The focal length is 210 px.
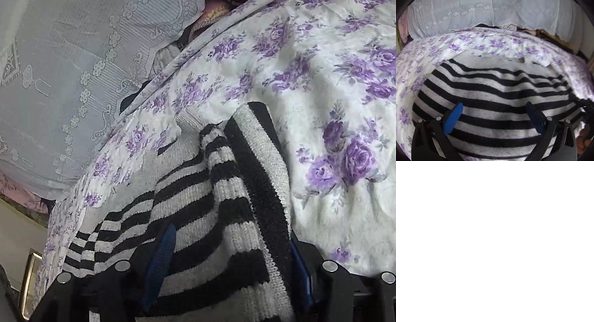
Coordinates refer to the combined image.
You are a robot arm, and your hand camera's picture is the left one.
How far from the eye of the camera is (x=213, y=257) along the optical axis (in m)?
0.095

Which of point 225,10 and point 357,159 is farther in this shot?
point 225,10

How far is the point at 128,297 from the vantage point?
6.4 centimetres

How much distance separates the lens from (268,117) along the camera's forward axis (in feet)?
0.462

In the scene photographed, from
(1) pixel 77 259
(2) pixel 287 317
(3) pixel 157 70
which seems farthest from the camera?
(3) pixel 157 70

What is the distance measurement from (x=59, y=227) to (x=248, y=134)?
990 mm

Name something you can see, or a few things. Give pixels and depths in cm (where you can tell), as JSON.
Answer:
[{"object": "lace cover", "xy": [70, 40]}, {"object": "striped knit garment", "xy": [225, 212], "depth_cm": 9.8}]

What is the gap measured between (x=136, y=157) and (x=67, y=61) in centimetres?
47.2

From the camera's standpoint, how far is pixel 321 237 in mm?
79

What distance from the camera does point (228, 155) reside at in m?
0.126

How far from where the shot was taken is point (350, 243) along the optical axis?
0.067m

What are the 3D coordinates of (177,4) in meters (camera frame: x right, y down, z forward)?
(-0.062, -0.363, 0.397)

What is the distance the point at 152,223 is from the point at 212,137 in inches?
3.04

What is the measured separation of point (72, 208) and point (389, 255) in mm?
822

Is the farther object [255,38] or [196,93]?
[196,93]

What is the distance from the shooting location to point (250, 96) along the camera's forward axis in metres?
0.202

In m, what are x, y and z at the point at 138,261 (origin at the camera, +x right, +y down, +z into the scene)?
(-0.028, 0.043, 0.084)

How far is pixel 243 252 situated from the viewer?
8.0 centimetres
